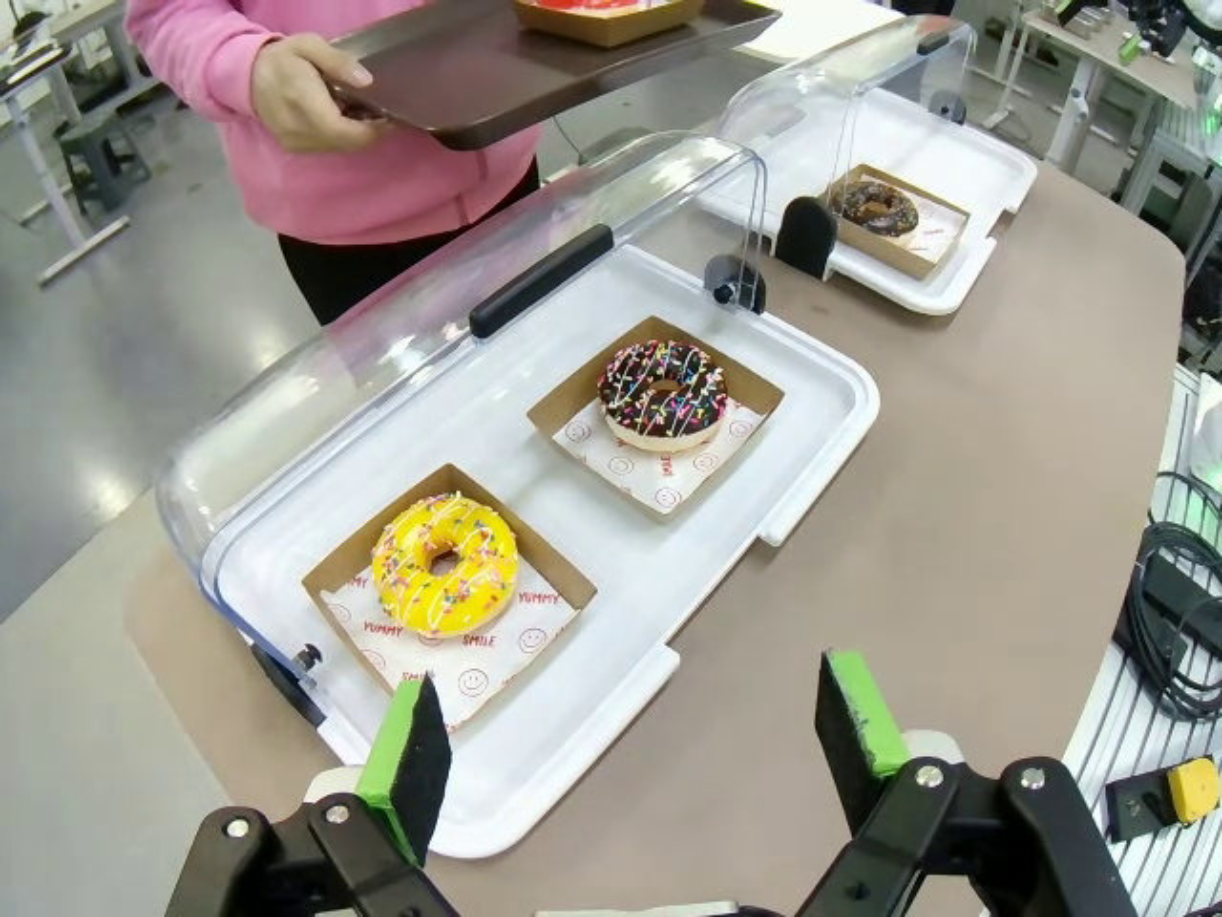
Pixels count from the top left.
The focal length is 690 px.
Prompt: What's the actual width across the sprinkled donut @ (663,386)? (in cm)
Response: 9.0

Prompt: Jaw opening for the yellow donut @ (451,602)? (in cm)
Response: 9.2

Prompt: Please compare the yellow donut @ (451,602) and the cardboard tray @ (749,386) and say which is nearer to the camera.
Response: yellow donut

